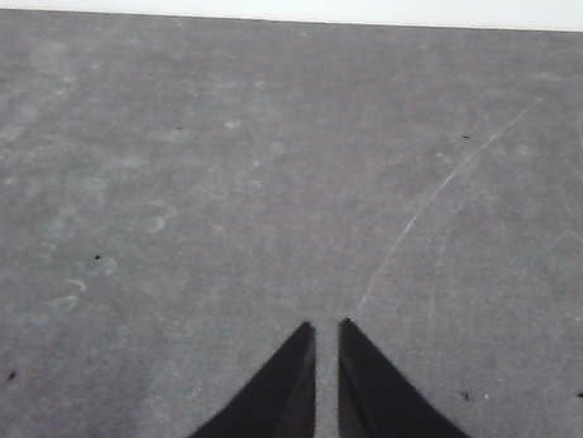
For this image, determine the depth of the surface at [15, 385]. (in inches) 10.0 inches
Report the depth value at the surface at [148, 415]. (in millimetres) 243 millimetres
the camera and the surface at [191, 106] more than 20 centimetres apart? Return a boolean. true
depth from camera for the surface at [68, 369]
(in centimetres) 26.1 centimetres
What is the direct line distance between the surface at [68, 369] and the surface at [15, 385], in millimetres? 21 millimetres
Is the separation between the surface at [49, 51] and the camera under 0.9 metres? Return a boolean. true
